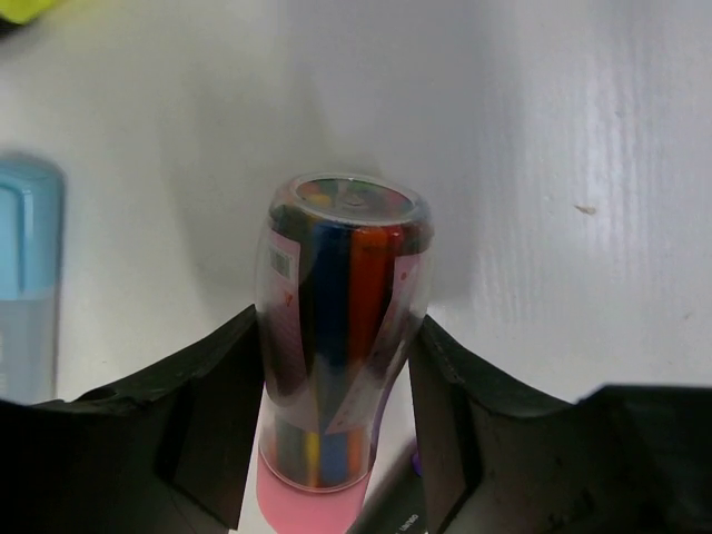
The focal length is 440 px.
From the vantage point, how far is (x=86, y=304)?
0.16 meters

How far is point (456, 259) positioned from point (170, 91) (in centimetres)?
10.5

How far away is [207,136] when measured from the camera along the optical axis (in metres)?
0.14

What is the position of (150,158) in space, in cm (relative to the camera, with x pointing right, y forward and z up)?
(-6.6, 14.0, 3.6)

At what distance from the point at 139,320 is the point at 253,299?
0.05 m

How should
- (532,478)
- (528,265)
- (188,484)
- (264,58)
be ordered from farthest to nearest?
1. (528,265)
2. (264,58)
3. (188,484)
4. (532,478)

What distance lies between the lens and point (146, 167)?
14.1cm

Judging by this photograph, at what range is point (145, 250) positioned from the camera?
0.15 metres

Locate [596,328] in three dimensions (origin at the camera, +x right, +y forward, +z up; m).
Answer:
(0.087, 0.157, -0.021)

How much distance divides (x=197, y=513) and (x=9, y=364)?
5.06 inches

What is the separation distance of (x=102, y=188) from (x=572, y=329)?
0.561 ft

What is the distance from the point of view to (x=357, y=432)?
0.13m

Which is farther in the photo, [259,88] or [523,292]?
[523,292]

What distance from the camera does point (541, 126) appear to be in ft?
0.43

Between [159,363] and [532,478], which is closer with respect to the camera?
[532,478]

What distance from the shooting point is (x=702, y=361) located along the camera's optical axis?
6.33 inches

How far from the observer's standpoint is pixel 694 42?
0.391ft
